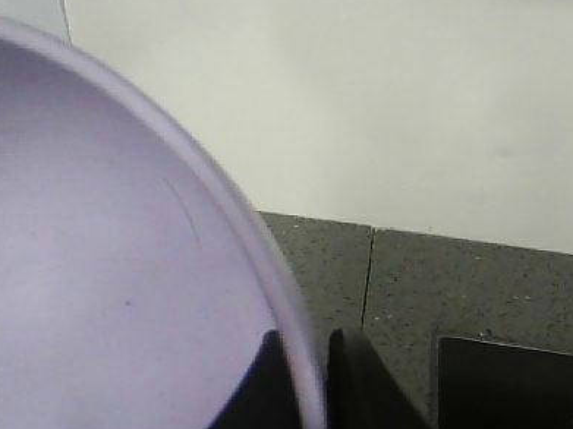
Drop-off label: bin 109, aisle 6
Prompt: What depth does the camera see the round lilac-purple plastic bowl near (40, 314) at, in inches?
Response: 6.5

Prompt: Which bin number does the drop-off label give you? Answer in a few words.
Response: Bin 109

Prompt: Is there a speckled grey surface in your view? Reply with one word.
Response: Yes

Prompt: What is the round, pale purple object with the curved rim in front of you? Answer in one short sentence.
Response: It is a bowl.

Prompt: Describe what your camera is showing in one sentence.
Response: A round lilac bowl fills the left side of the view near dark gripper fingers, with a speckled grey surface, a plain pale area above it and a dark rectangular shape at the lower right.

